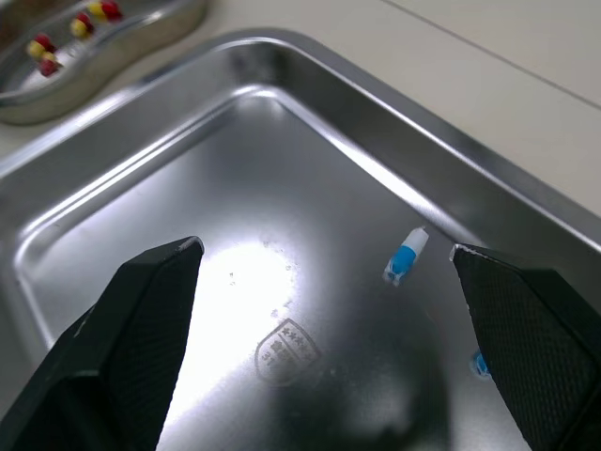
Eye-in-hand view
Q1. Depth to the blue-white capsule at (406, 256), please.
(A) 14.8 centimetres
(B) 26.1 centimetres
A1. (A)

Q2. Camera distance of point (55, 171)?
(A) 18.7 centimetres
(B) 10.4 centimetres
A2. (A)

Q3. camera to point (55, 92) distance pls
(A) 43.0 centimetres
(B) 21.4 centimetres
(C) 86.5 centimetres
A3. (B)

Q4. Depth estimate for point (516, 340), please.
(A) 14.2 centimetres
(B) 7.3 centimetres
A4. (B)

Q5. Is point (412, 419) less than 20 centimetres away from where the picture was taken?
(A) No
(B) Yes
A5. (B)

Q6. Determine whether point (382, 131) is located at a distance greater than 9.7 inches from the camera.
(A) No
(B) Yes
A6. (A)

